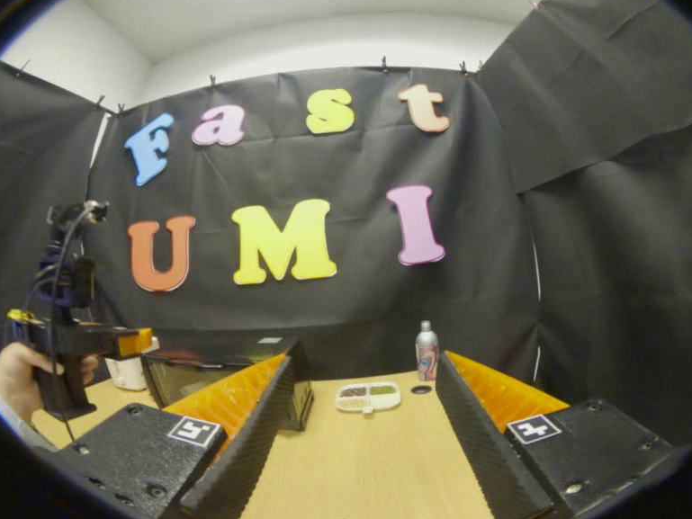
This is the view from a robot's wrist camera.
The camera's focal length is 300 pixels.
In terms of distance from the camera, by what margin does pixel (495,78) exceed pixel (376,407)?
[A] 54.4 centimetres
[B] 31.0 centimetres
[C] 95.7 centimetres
[B]
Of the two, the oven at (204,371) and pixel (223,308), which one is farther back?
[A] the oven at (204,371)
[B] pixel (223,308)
[B]
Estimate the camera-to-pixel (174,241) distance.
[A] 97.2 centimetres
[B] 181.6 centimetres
[A]
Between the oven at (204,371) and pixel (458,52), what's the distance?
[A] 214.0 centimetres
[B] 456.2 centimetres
[A]
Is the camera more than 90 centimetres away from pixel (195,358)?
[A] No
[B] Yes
[A]
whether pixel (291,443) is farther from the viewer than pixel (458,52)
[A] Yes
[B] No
[B]
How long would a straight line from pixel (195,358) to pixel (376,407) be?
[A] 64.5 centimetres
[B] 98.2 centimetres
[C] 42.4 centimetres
[C]
